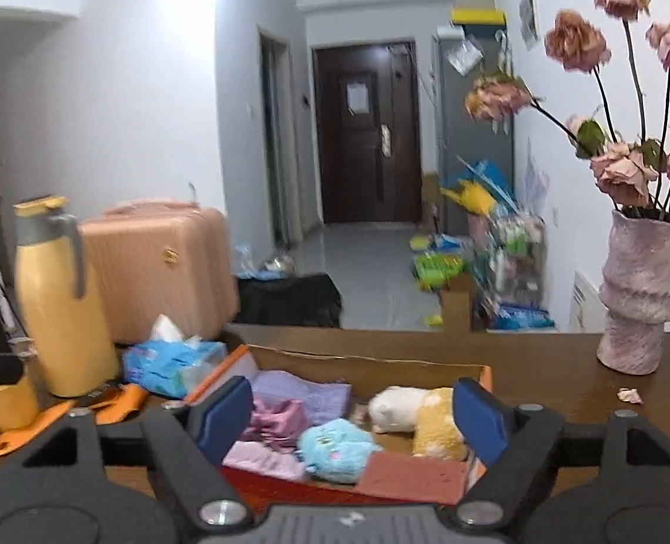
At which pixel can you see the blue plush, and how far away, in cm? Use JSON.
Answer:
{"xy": [335, 445], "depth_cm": 43.3}

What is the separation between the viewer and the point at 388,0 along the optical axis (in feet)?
13.083

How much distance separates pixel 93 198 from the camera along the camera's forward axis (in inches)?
124.26

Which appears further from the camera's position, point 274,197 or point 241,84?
point 274,197

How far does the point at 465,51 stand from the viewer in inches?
105.68

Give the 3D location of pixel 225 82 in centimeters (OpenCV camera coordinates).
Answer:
(-78.7, -135.2, 285.4)

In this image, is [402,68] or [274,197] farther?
[402,68]

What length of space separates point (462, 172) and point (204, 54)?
1.988m

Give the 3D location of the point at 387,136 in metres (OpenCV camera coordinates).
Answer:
(0.567, -1.504, 4.674)

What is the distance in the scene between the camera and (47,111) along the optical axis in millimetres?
3025

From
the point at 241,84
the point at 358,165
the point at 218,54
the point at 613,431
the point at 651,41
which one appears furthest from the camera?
the point at 358,165

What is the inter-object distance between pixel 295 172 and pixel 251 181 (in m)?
0.973

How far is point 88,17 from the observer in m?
2.715

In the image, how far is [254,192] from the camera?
3.441 metres

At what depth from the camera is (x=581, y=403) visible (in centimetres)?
50.5

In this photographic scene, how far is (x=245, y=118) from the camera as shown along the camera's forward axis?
321.8 centimetres

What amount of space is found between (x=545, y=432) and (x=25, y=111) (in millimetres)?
4432

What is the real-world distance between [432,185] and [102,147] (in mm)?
3151
